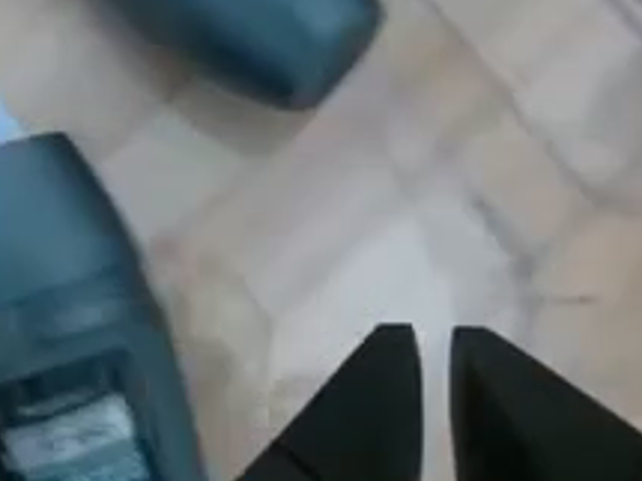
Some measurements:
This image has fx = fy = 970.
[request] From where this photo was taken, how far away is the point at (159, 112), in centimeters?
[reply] Approximately 23.8 cm.
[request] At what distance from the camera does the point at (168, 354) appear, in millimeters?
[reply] Estimated at 202 mm.
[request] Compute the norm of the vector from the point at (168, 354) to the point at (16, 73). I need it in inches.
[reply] They're about 3.2 in apart.
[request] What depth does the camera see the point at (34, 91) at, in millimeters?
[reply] Depth: 232 mm.
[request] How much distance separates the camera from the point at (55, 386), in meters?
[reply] Around 0.185 m.
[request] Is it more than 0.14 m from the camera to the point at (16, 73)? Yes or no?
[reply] yes
